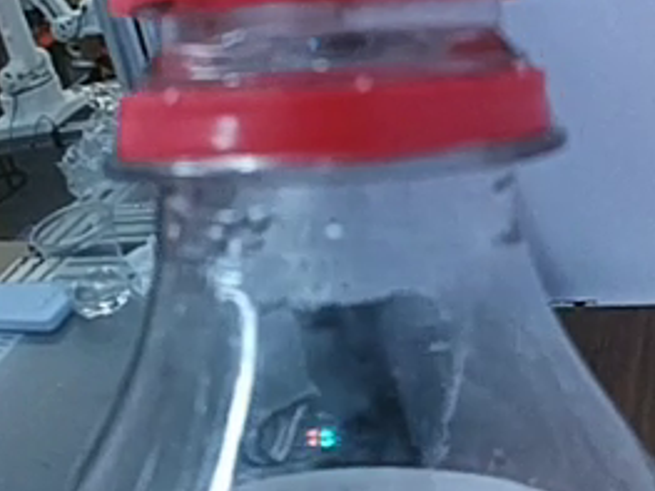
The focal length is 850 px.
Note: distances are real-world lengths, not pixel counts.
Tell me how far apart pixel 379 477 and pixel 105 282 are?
0.832 metres

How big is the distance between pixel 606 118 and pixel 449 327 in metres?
0.619

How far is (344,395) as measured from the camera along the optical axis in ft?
0.164

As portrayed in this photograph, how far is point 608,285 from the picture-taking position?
27.40 inches

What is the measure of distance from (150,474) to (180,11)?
29 mm

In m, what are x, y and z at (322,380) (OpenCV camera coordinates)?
(0.000, 0.008, 0.050)

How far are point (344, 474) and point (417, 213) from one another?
0.053 ft

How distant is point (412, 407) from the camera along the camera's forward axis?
0.050 m

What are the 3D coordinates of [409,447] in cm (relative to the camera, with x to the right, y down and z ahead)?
(0.5, 1.2, 4.9)

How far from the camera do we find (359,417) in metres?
0.050

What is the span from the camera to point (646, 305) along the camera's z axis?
644 millimetres

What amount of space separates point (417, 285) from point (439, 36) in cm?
1.5

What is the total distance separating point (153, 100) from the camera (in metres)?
0.051

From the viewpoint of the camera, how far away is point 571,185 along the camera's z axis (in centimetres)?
66.4

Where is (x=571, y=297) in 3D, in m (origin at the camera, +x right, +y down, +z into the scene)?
(0.212, 0.045, 0.714)

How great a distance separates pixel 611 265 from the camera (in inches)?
27.03

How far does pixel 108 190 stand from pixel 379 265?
1.006m

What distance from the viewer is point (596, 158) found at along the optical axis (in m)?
0.646
